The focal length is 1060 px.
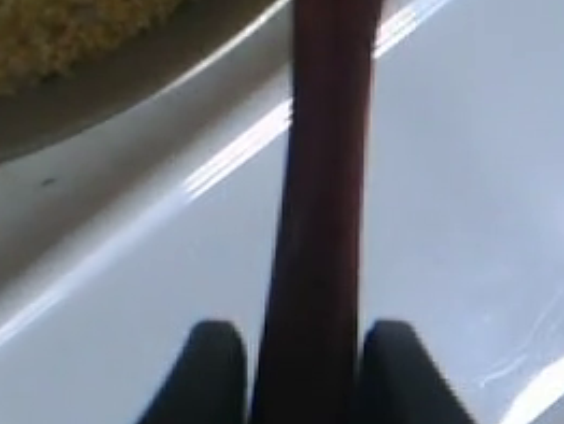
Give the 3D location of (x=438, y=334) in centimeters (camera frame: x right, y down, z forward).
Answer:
(4.3, 3.4, 29.8)

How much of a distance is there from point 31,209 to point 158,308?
43mm

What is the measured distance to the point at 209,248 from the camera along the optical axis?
248 millimetres

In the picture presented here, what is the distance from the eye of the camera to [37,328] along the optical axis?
239mm

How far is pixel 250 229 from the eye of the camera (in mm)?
249

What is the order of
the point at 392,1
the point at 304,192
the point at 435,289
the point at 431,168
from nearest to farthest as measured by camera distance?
the point at 304,192 < the point at 392,1 < the point at 431,168 < the point at 435,289

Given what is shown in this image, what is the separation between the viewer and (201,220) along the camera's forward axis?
0.24 metres

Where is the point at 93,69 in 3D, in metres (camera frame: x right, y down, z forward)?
(-0.025, -0.019, 0.140)

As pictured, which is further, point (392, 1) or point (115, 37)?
point (392, 1)

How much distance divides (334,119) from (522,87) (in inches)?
6.50

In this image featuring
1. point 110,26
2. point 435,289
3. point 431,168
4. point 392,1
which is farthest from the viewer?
point 435,289

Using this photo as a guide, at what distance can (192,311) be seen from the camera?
0.840ft

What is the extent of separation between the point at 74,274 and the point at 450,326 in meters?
0.12

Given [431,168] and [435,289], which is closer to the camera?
[431,168]

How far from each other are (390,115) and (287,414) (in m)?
0.15

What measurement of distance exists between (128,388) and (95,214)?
5.3 cm

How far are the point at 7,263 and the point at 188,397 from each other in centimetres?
13.8

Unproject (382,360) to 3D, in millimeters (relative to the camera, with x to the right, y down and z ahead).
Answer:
(10, 15, 109)

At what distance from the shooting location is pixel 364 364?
10.9cm

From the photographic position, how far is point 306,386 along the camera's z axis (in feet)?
0.34

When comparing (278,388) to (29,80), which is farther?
(29,80)

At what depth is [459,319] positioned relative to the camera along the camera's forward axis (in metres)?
0.30

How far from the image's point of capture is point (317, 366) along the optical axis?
10.5cm
